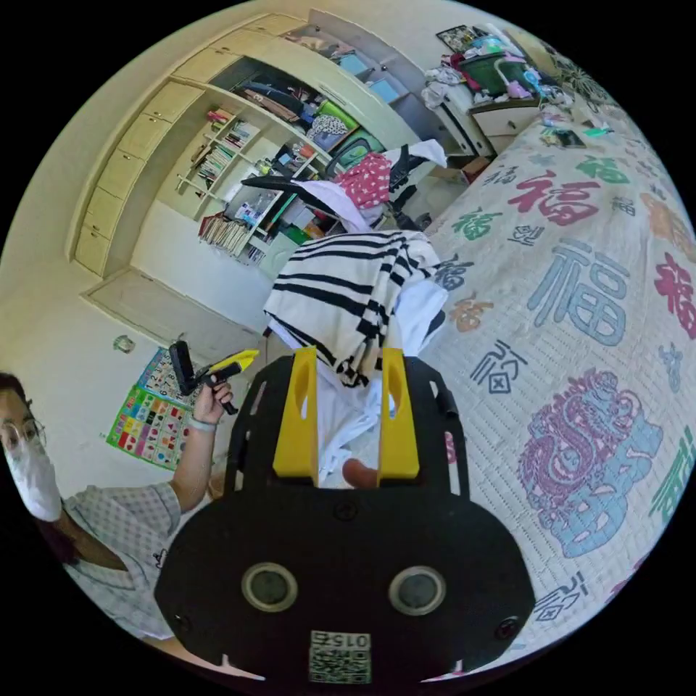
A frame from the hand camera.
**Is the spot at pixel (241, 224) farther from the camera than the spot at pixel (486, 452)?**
yes

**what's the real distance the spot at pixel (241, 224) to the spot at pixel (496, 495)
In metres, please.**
1.90 m

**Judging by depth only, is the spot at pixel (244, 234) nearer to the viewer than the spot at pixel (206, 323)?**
yes

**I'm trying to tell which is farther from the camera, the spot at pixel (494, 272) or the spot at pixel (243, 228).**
the spot at pixel (243, 228)

